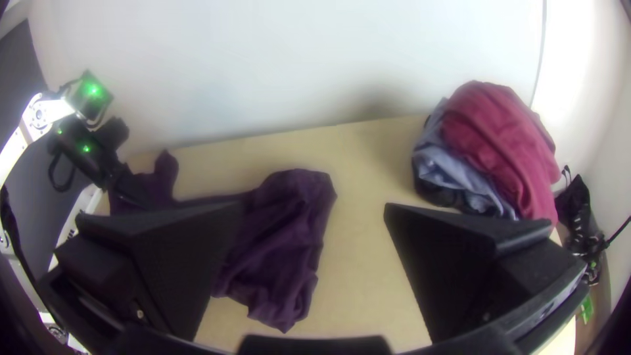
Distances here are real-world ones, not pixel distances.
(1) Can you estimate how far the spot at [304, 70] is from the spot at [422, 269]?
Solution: 21.2 inches
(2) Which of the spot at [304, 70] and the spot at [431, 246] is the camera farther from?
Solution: the spot at [304, 70]
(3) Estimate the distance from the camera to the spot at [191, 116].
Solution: 26.2 inches
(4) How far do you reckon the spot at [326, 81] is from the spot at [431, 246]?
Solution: 21.3 inches
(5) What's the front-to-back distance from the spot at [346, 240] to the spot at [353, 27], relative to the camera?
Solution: 6.3 inches
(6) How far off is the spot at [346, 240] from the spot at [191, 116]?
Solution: 25.0 inches
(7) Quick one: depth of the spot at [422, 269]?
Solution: 2.7 inches
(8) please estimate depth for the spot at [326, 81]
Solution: 22.2 inches
